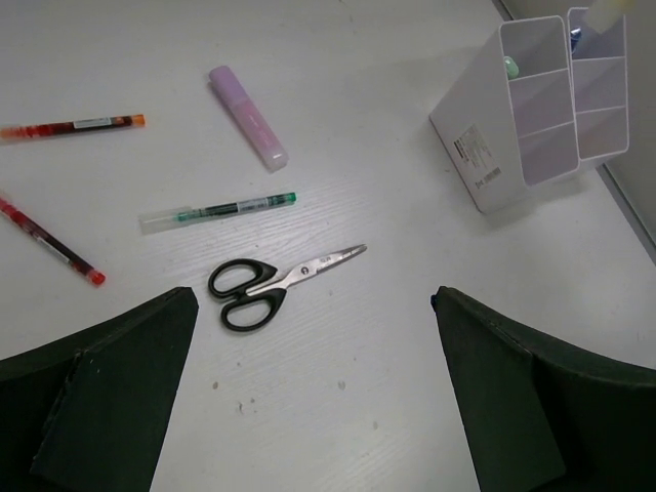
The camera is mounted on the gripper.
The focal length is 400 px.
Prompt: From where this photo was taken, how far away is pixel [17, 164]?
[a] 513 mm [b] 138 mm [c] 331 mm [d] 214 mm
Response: c

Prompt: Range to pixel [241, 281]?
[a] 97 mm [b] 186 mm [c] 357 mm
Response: c

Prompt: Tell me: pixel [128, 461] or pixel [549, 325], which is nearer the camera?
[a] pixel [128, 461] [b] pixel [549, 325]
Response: a

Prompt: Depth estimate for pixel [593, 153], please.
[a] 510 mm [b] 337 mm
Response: a

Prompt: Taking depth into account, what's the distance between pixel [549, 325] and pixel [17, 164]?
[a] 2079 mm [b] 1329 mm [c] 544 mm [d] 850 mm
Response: c

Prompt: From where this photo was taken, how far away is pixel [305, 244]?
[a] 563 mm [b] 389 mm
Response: b

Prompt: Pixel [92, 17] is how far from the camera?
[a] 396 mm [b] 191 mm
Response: a

